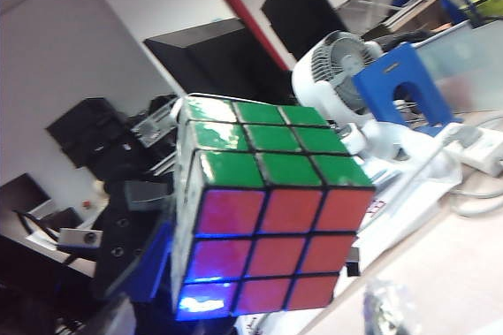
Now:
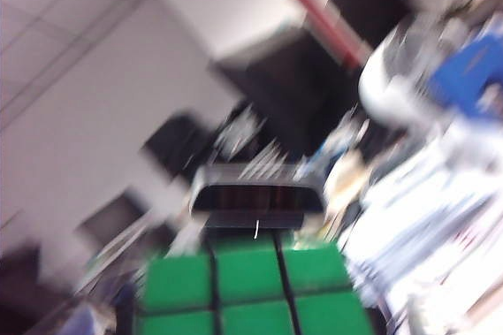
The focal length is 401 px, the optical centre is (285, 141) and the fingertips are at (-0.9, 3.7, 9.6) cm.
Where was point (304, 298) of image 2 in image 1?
[299, 127]
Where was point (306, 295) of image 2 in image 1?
[300, 127]
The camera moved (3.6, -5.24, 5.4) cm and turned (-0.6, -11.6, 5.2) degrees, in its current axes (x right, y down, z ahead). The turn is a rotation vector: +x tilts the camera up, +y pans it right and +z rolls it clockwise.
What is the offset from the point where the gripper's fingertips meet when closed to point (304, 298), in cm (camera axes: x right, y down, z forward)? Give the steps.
Match in image 1: (299, 127)
Lens distortion: small
Without the rotation = (299, 127) rotated by (0.6, 11.6, -5.2) degrees = (380, 117)
Parallax in y = 117 - 298 = -181 px
Pixels from centre = 117 - 141 = -24 px
Depth = (focal length * move down - pixels from centre * move ahead) / parallax = (401 * (-5.24) - (-24) * 5.4) / (-181) = (-2101.24 - (-129.6)) / (-181) = -1971.64 / (-181) = 10.9 cm
Right of the camera = (x - centre x) * depth / focal length = (304 - 285) * 10.9 / 401 = 0.5 cm
Down from the camera = (y - centre y) * depth / focal length = (298 - 141) * 10.9 / 401 = 4.3 cm
Offset = (right, down, depth) - fingertips = (0.5, 4.3, 10.9) - (-0.9, 3.7, 9.6) = (1.4, 0.6, 1.3) cm
Would closing now pinch that exact spot? maybe
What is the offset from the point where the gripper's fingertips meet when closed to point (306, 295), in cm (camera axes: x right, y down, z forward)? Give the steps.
Match in image 1: (300, 127)
Lens distortion: small
Without the rotation = (300, 127) rotated by (0.6, 11.6, -5.2) degrees = (381, 117)
Parallax in y = 117 - 295 = -178 px
Pixels from centre = 117 - 141 = -24 px
Depth = (focal length * move down - pixels from centre * move ahead) / parallax = (401 * (-5.24) - (-24) * 5.4) / (-178) = (-2101.24 - (-129.6)) / (-178) = -1971.64 / (-178) = 11.1 cm
Right of the camera = (x - centre x) * depth / focal length = (306 - 285) * 11.1 / 401 = 0.6 cm
Down from the camera = (y - centre y) * depth / focal length = (295 - 141) * 11.1 / 401 = 4.3 cm
Offset = (right, down, depth) - fingertips = (0.6, 4.3, 11.1) - (-0.9, 3.7, 9.6) = (1.5, 0.6, 1.5) cm
Would closing now pinch that exact spot? maybe
